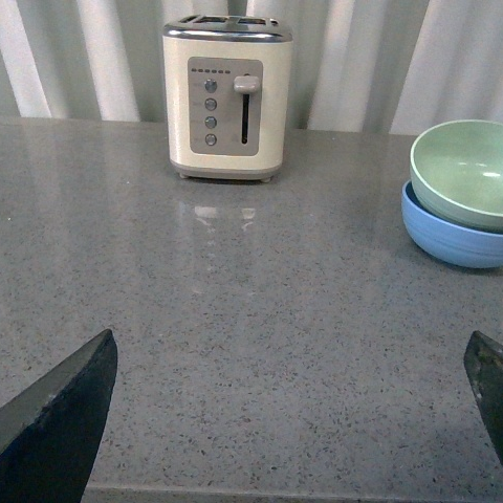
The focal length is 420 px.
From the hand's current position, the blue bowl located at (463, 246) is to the right.
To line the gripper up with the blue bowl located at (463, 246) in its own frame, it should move 17.5 cm to the right and 10.0 cm down.
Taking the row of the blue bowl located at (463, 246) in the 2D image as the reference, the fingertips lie below it.
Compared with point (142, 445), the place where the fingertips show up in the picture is higher.
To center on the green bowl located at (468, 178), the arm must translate right.
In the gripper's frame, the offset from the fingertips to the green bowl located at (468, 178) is 21.8 cm to the right, 7.4 cm down and 33.2 cm forward.
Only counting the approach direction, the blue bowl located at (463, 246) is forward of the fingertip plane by 23.4 cm.
